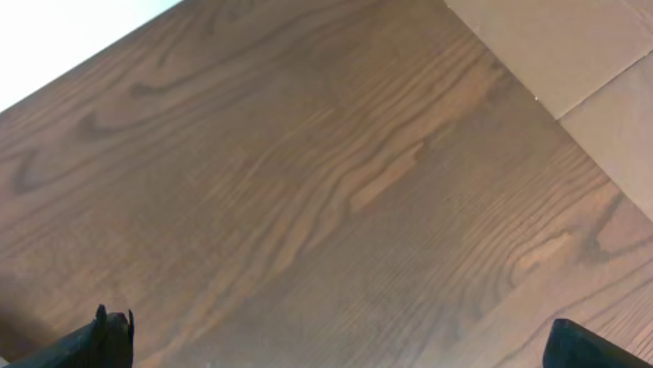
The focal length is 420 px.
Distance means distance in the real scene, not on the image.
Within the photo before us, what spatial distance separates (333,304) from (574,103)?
1.181 feet

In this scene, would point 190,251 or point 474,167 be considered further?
point 474,167

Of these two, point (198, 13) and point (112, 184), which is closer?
point (112, 184)

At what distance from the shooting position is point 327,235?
47.5 cm

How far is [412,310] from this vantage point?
17.98 inches

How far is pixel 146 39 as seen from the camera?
1.742 feet

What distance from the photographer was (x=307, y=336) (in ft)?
1.466

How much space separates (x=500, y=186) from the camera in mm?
494

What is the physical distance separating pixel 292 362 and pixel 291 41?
14.99 inches

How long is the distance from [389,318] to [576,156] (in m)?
0.304

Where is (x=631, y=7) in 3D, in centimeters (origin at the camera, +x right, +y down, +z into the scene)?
(26.8, -15.5, 36.2)

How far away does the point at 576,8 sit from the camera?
0.406 meters

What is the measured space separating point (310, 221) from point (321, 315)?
4.13 inches

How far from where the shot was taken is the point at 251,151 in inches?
19.60

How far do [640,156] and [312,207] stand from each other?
0.365 meters

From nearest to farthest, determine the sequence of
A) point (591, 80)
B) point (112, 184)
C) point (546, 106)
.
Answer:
1. point (591, 80)
2. point (112, 184)
3. point (546, 106)

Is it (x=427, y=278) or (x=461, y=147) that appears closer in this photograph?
(x=427, y=278)

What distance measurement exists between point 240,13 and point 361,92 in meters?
0.187

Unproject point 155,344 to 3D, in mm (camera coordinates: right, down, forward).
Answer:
(-181, 170, 442)

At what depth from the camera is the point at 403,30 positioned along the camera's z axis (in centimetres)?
54.4

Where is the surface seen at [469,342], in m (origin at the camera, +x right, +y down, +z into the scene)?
(0.157, 0.174, 0.449)

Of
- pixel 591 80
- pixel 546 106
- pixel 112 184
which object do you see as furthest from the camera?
pixel 546 106

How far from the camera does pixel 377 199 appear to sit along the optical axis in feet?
1.597
